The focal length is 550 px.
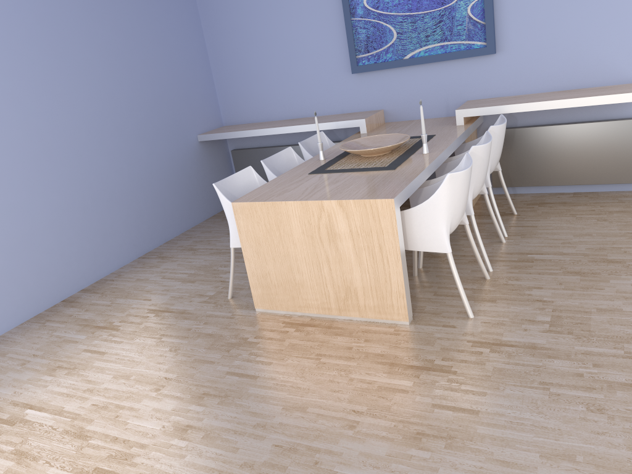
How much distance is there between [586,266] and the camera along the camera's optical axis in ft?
10.7

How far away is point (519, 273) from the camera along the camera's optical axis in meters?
3.32

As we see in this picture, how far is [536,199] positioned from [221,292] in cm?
269

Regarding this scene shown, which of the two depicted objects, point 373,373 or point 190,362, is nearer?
point 373,373

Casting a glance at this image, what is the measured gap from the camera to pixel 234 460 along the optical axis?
220 centimetres

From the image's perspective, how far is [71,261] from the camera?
4231mm

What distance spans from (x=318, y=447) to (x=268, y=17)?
4.22m

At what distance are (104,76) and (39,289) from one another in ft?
5.87

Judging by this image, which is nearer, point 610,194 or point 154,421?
point 154,421

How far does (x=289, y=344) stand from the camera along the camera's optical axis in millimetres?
2987

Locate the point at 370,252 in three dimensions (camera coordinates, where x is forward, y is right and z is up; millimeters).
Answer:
(2908, 290, -84)

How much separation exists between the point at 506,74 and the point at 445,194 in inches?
86.3

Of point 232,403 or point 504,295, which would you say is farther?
point 504,295

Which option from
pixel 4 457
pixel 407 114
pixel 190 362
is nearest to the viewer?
pixel 4 457

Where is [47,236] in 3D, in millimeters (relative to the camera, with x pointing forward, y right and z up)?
(4039, -1984, 2)

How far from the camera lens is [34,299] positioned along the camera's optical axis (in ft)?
13.0

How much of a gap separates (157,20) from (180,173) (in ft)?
4.60

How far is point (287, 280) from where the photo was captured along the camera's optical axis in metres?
3.23

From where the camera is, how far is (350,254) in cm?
297

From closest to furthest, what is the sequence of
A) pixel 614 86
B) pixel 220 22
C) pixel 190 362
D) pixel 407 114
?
pixel 190 362 < pixel 614 86 < pixel 407 114 < pixel 220 22

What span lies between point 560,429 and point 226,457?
4.28 ft

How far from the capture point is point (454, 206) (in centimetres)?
284

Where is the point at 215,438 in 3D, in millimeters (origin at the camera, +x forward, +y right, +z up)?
(2342, -432, -862)
